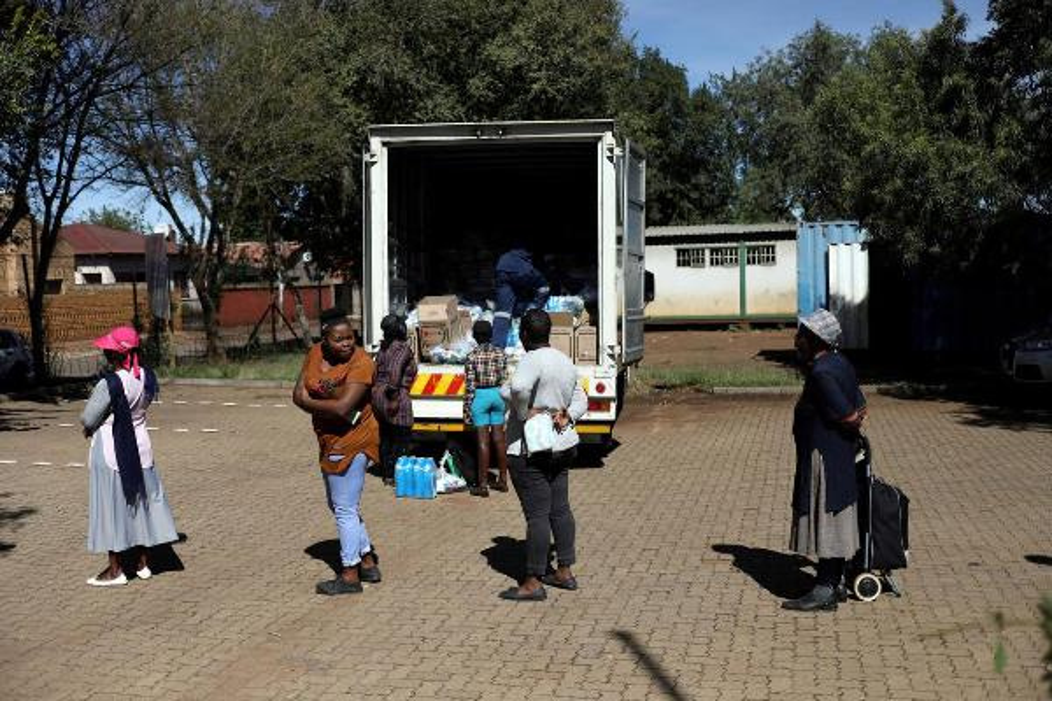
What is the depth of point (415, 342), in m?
12.516
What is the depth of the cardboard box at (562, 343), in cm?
1218.0
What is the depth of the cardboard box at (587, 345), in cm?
1213.3
